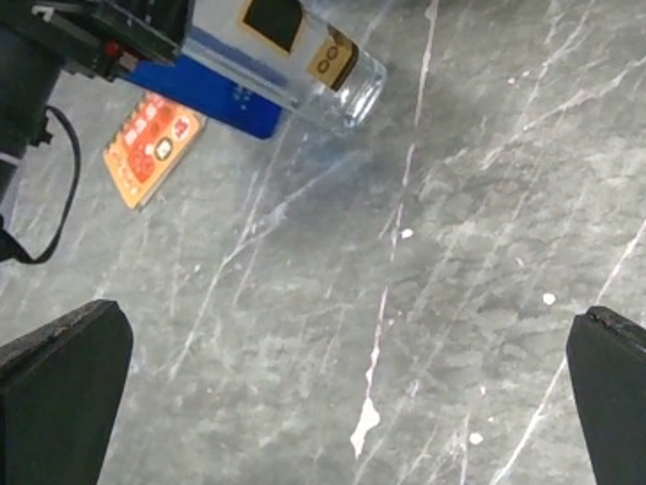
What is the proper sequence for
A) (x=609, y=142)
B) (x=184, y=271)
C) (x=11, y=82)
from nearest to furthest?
1. (x=11, y=82)
2. (x=609, y=142)
3. (x=184, y=271)

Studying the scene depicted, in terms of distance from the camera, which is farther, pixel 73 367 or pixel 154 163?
pixel 154 163

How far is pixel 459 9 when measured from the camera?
0.527 m

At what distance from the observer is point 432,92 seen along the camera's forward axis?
1.732 ft

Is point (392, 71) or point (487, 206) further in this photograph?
point (392, 71)

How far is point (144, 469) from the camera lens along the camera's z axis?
0.634m

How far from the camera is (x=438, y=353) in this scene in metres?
0.485

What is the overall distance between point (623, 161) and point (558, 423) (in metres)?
0.155

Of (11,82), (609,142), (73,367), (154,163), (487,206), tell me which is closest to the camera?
(73,367)

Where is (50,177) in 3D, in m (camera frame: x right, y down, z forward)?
(-0.280, -0.067, 0.812)

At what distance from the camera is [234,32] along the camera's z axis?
454 mm

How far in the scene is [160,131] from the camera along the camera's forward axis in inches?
27.60

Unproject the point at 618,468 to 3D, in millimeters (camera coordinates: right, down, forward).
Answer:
(46, 35, 116)

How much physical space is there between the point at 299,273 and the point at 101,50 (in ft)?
0.797

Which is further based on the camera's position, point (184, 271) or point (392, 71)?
point (184, 271)

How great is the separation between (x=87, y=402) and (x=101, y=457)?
1.4 centimetres

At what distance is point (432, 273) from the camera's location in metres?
0.499

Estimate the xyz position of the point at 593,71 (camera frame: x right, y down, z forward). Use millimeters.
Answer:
(165, -104, 454)

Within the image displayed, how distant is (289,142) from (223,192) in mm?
76

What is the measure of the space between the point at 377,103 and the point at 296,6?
0.372ft

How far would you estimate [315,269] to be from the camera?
0.562 m

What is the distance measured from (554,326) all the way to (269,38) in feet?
0.795

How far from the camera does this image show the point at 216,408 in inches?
23.55
